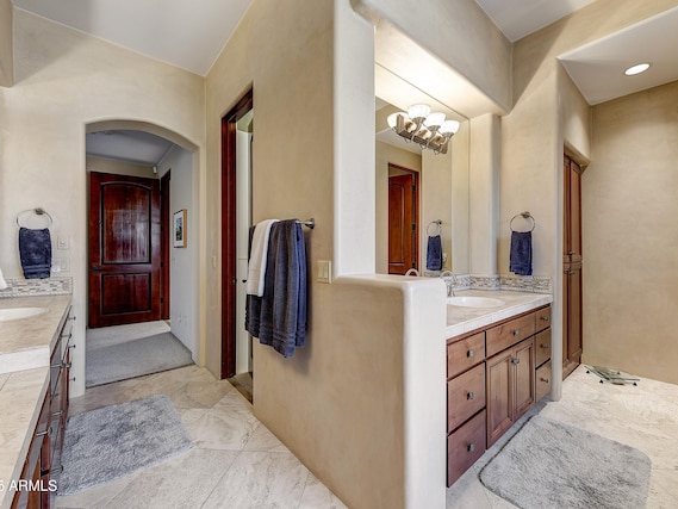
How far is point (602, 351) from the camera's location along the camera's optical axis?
3035 millimetres

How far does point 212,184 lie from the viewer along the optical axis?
9.75 feet

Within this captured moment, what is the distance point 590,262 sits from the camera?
123 inches

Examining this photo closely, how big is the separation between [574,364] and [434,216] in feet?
6.67

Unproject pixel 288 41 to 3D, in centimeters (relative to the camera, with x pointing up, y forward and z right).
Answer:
(121, 183, -28)

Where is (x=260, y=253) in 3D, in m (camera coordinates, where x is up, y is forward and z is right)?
(0.01, 1.83, -0.44)

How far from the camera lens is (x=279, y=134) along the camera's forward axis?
6.27 feet

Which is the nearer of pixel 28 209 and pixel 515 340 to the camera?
pixel 515 340

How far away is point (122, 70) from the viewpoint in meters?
2.77

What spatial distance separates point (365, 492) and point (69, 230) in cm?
275

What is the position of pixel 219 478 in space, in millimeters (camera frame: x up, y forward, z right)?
(-1133, 1654, -597)

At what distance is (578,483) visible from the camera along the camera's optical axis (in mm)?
1541

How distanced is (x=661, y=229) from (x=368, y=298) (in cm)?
312

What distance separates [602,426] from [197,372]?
324cm

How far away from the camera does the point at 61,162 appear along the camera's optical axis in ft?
8.28

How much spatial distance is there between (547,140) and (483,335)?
1.73 metres

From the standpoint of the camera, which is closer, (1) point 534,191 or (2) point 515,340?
(2) point 515,340

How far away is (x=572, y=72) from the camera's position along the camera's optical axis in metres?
2.56

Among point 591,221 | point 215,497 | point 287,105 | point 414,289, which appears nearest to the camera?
point 414,289

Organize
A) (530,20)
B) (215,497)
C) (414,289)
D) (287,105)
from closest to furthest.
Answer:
(414,289), (215,497), (287,105), (530,20)

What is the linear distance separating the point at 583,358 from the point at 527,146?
224cm

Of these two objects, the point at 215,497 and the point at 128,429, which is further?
the point at 128,429

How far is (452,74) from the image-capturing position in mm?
2078
